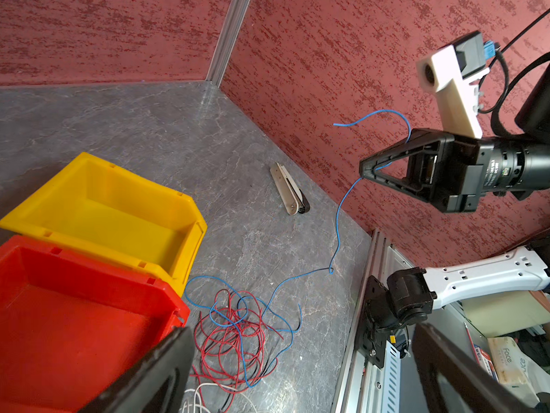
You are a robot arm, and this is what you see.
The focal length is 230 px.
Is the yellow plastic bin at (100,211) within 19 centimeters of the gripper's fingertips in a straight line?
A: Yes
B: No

B

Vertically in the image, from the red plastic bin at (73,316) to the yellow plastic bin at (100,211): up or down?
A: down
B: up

B

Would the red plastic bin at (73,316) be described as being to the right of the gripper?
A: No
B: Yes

A

